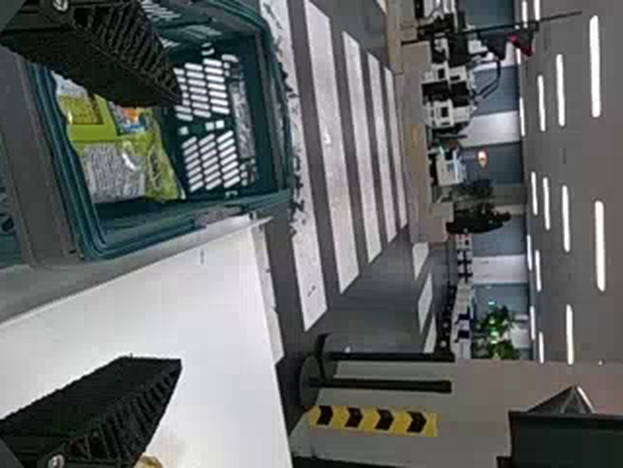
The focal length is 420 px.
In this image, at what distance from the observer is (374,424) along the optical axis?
2.455 meters

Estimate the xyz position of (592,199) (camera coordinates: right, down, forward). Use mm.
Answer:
(4075, -494, 5803)

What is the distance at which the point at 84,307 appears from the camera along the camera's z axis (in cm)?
42.7

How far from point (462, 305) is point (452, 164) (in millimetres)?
4320

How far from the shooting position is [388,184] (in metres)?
5.287

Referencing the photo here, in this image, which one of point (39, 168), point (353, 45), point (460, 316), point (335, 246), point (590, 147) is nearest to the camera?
point (39, 168)

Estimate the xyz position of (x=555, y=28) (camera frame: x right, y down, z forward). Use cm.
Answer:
(450.6, -379.7, 740.7)

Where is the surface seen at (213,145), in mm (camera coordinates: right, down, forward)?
(-121, -110, 534)

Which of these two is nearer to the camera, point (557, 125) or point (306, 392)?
point (306, 392)

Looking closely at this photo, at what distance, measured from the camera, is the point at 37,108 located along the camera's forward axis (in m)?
0.231

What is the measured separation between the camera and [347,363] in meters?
3.400

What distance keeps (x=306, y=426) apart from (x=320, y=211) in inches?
56.89

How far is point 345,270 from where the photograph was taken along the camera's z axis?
3571mm

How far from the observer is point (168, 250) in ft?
1.670

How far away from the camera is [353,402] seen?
2.680 meters

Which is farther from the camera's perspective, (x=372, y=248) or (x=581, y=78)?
(x=581, y=78)

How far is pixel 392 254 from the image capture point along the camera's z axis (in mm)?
5326

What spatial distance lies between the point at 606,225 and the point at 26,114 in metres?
6.439

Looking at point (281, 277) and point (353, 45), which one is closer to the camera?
point (281, 277)

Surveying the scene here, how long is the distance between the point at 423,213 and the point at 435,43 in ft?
12.167

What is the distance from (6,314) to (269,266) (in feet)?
6.669

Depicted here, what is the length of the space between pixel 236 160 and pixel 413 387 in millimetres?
2186

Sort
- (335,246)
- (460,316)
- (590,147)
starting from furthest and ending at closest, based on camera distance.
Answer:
(460,316) > (590,147) > (335,246)
